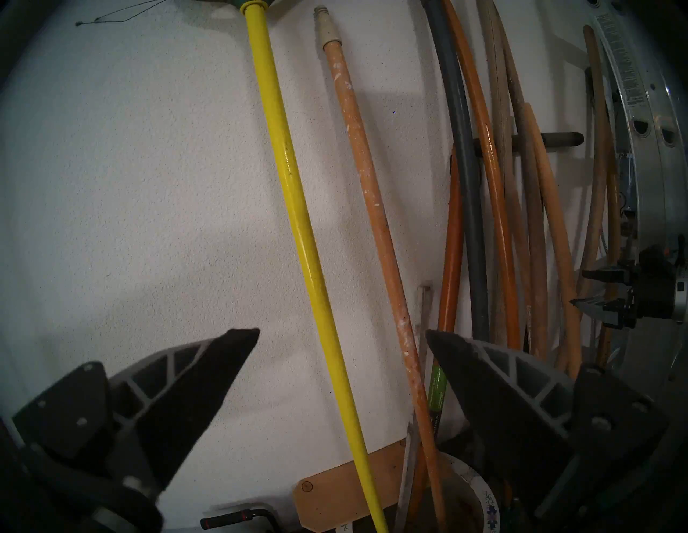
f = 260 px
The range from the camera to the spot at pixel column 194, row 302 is 15in.
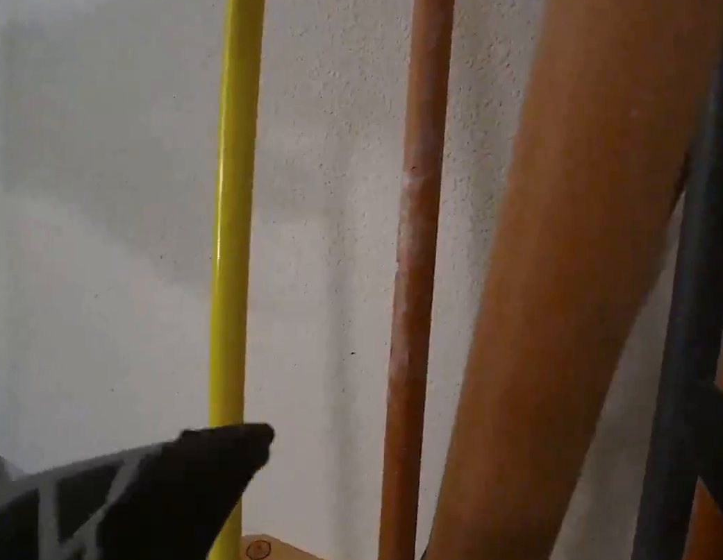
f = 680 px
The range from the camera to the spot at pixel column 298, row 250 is 24in.
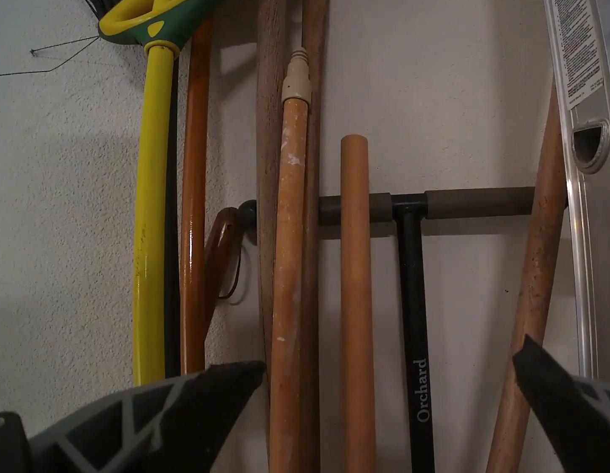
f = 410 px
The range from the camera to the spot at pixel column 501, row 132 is 20in.
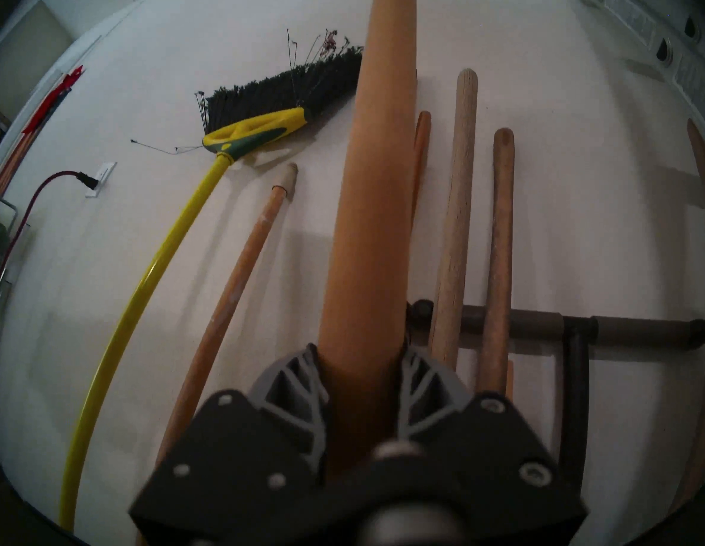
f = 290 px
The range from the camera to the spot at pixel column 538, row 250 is 15in.
